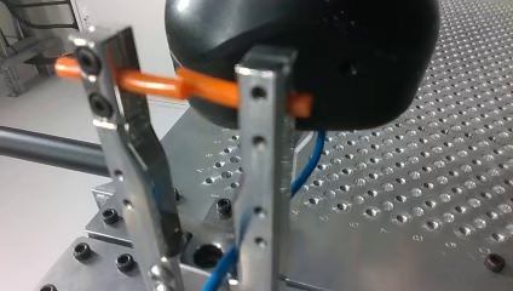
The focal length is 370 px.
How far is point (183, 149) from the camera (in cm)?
31.6
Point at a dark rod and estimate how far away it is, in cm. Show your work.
Location: (49, 148)
Edge pixels: (52, 165), (58, 136)
Size in the image = √((58 - 52)² + (165 - 136)²) = 30 px
Actual size ≈ 3.0 cm
Depth = focal length · actual size / size in the image = 370 · 3.0 / 30 = 37.0 cm
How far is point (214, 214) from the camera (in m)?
0.25
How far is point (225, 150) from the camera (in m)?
0.32
